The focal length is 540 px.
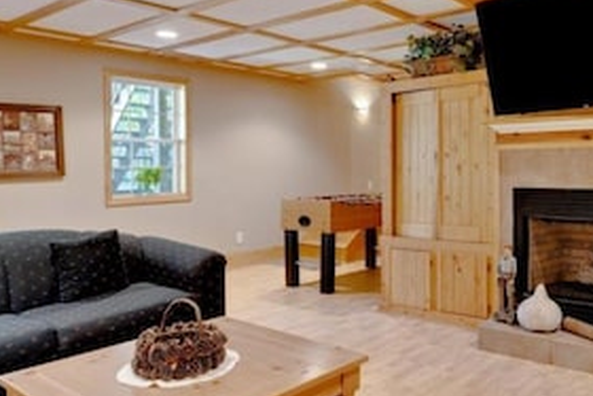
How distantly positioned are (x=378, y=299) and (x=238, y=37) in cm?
278

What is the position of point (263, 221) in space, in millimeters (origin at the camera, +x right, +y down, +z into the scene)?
(-348, 270, 7266)

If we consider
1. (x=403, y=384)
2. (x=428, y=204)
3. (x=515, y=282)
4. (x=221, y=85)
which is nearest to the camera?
(x=403, y=384)

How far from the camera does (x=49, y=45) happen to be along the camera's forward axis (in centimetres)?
557

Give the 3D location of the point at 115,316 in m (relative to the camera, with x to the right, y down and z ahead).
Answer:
(-0.95, 0.64, 3.31)

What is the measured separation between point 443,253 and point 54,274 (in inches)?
106

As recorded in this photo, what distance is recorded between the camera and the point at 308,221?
18.3 feet

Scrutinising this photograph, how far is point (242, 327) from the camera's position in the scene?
2.72 m

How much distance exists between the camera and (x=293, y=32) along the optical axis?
4.86 meters

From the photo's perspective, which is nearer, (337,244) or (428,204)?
(428,204)

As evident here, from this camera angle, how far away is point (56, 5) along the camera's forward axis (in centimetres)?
433

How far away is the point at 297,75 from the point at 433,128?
3.25 metres

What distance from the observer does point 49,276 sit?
370cm

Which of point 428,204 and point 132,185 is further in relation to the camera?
point 132,185

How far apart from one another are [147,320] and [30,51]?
131 inches

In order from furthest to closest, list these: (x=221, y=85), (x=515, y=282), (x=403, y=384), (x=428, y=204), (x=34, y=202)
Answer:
(x=221, y=85)
(x=34, y=202)
(x=428, y=204)
(x=515, y=282)
(x=403, y=384)

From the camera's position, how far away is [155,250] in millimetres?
3993

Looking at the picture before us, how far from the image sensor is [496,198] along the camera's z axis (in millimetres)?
3811

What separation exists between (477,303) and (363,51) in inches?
115

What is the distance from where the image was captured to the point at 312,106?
7657mm

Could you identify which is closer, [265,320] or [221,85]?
[265,320]

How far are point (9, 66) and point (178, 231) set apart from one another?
7.60 feet

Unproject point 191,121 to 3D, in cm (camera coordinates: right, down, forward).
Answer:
(-114, -92, 654)
